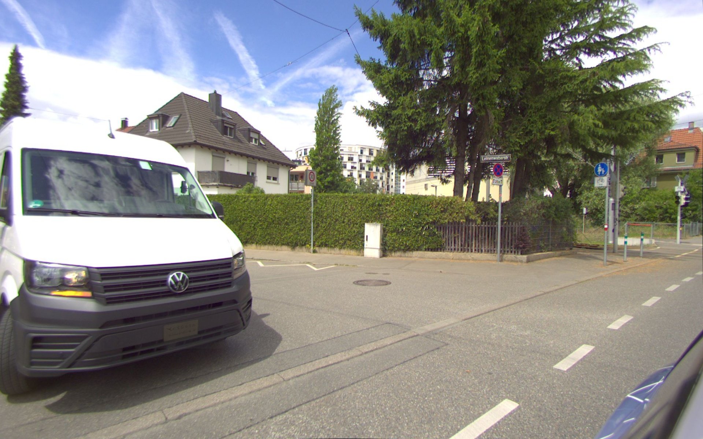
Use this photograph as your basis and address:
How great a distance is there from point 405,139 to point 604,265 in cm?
720

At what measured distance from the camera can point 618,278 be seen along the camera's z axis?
8795 mm

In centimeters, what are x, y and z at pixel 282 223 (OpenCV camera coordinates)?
(-265, 32, 1499)

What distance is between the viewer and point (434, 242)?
12276 mm

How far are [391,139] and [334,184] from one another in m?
36.1

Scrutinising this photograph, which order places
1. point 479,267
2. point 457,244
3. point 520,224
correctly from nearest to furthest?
point 479,267 → point 520,224 → point 457,244

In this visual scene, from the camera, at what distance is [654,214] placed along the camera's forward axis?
34.3 meters

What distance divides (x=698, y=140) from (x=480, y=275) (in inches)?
2111

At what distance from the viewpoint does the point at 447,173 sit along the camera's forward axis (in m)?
16.5

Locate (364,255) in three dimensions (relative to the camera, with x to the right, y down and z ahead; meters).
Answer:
(0.62, 1.38, 13.08)

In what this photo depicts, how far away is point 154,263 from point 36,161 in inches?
103

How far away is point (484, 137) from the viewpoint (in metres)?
11.6

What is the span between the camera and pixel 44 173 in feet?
13.8

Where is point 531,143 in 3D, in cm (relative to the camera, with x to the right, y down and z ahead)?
(721, -269, 1424)

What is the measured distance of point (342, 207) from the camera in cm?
1369

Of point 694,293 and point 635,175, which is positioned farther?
point 635,175

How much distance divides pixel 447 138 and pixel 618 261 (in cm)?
670

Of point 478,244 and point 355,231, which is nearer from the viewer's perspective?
point 478,244

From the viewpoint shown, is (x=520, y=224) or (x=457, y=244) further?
(x=457, y=244)

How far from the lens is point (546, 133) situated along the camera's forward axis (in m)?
11.7

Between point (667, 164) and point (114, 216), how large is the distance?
5258cm

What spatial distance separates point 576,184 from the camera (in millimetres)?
41387

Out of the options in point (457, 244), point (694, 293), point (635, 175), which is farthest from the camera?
point (635, 175)
